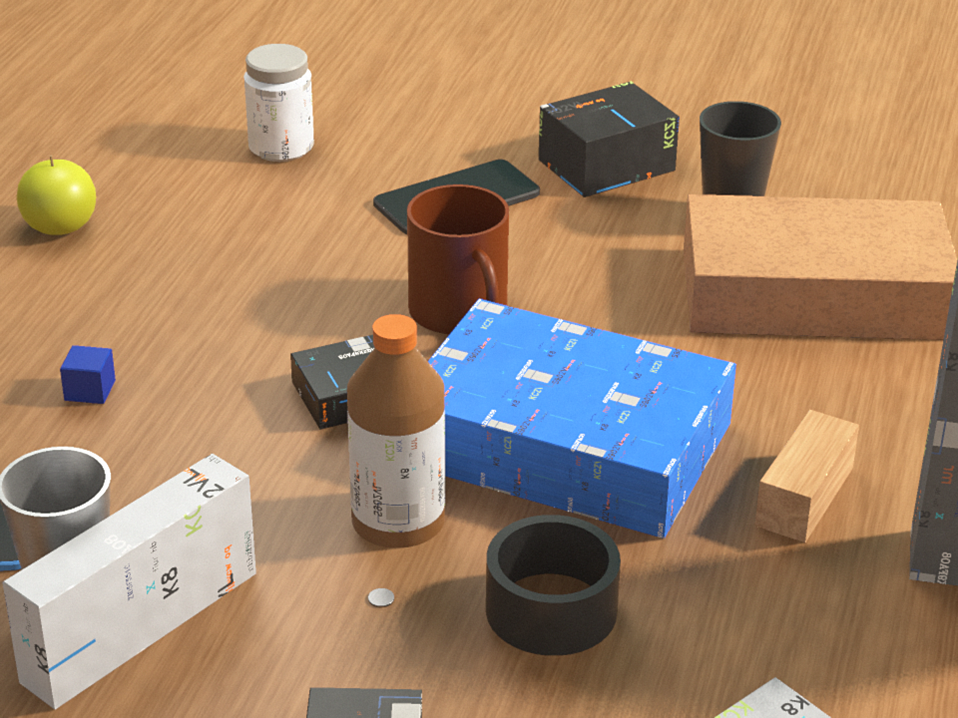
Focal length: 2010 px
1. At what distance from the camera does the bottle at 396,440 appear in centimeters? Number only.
139
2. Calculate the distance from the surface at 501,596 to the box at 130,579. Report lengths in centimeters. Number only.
25
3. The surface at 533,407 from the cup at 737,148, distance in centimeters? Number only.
38
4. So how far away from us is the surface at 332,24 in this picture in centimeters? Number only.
215
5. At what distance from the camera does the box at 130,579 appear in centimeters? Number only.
132
